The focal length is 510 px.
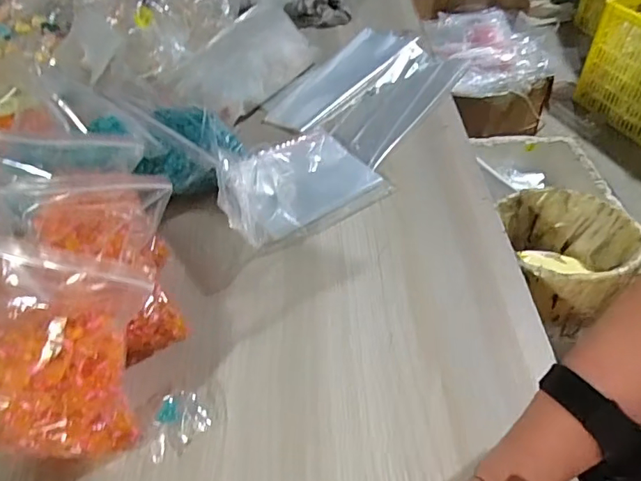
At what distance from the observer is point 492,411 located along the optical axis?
0.435 meters

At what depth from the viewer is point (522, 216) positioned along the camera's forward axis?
2.223 ft

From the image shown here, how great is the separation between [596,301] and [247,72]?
1.671 feet

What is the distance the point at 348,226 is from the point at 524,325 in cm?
21.1

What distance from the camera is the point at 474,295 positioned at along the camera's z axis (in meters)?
0.523

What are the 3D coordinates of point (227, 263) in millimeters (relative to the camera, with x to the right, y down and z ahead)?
(-102, 26, 559)

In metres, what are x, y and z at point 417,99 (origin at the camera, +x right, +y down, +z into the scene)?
(0.143, -0.208, 0.749)

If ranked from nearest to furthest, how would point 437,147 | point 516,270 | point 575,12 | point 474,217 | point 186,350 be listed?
point 186,350, point 516,270, point 474,217, point 437,147, point 575,12

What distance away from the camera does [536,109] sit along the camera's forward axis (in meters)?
1.606

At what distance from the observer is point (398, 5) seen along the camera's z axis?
102.6cm

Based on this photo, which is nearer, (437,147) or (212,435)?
(212,435)

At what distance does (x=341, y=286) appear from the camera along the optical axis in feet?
1.742

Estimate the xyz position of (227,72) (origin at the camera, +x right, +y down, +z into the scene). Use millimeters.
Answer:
(-121, -218, 663)

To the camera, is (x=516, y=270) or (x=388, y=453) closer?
(x=388, y=453)

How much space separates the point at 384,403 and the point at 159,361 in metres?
0.213

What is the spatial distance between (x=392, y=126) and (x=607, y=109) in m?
1.435

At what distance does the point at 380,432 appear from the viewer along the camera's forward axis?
0.436m

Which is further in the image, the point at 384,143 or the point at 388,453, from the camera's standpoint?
the point at 384,143

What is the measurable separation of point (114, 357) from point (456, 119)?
53.6 centimetres

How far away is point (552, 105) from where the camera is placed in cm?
188.9

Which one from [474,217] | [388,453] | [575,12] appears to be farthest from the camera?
[575,12]

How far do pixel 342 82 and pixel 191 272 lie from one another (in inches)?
15.97

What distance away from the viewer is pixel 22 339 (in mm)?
424
